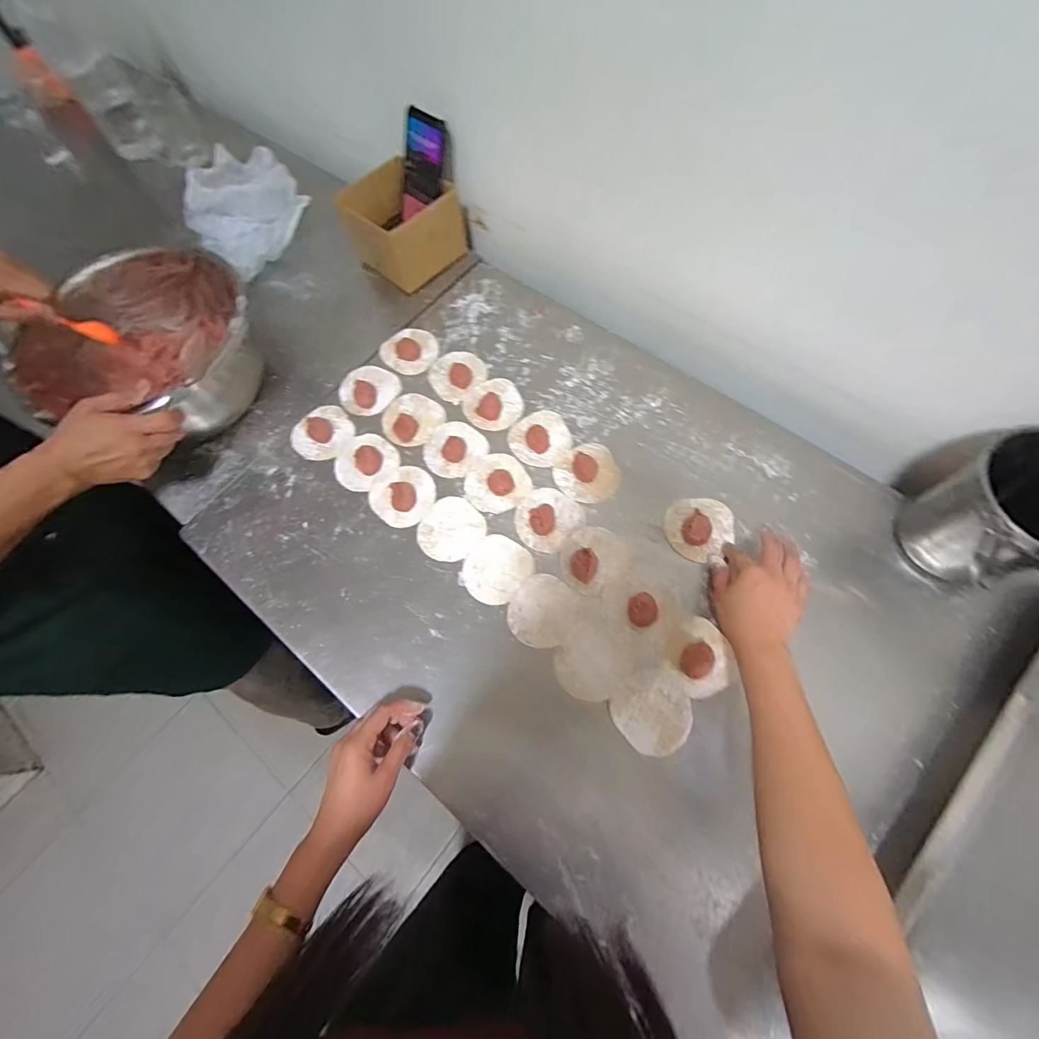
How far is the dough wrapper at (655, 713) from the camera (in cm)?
48.6
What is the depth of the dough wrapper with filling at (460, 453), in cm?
61.8
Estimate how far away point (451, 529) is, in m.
0.578
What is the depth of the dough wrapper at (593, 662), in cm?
50.5
